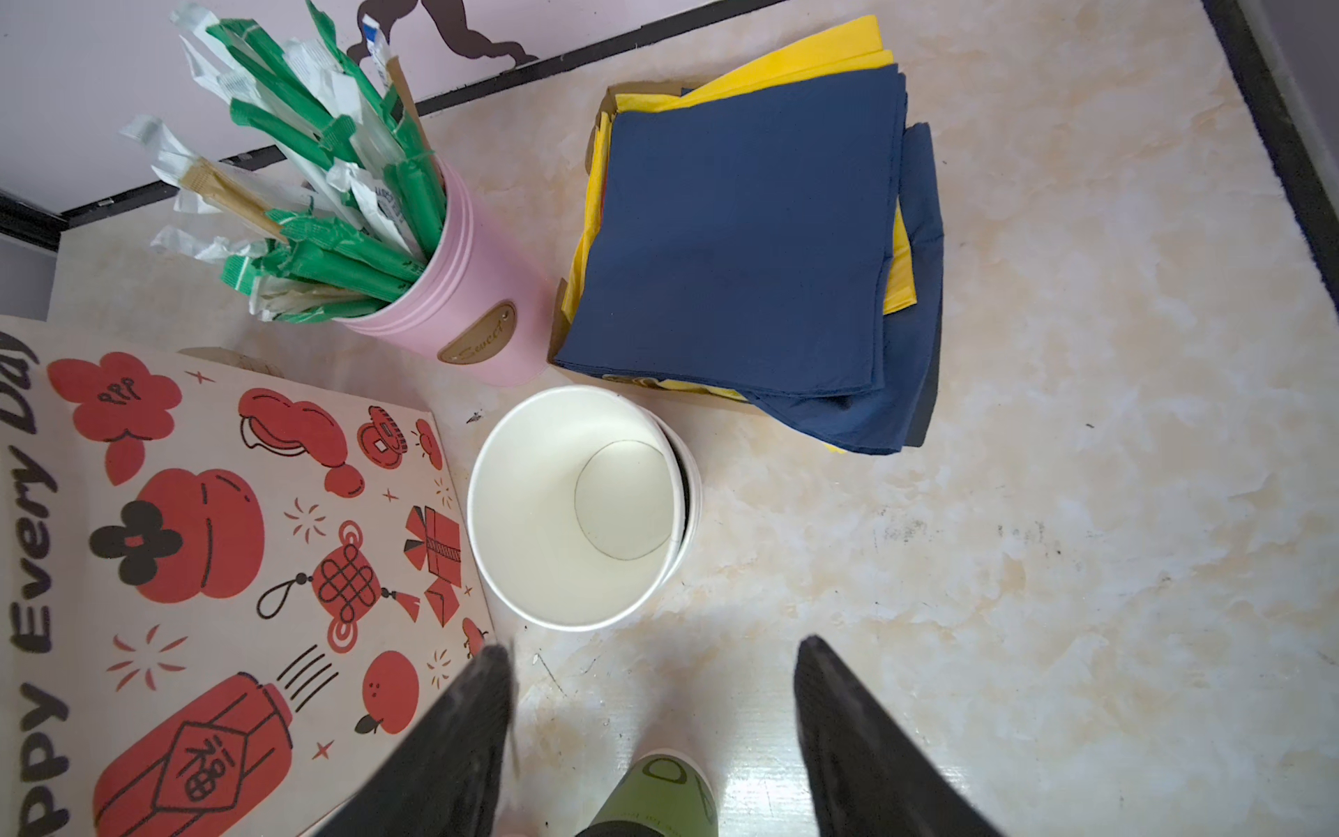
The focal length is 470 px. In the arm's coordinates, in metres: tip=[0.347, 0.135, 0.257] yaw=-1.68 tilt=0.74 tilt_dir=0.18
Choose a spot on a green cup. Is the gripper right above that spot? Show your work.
Green cup: at (662, 803)
Going straight down, the gripper lands at: (732, 559)
Error right in the picture: about -0.035 m
Error up in the picture: about -0.110 m
Picture right, in the arm's axes = (cos(yaw), sin(yaw)) = (cos(-1.68), sin(-1.68)) = (-0.109, -0.994)
Picture up, in the arm's axes = (-sin(yaw), cos(yaw)) = (0.994, -0.109)
Move = error right * picture right + error up * picture up = -0.035 * (-0.109, -0.994) + (-0.110) * (0.994, -0.109) = (-0.106, 0.047) m
Goal = tip + move = (0.347, 0.135) + (-0.106, 0.047) = (0.241, 0.182) m
Length of the move = sqrt((-0.106)^2 + 0.047^2) = 0.116 m
Lined up (within 0.02 m)? 0.116 >= 0.02, so no
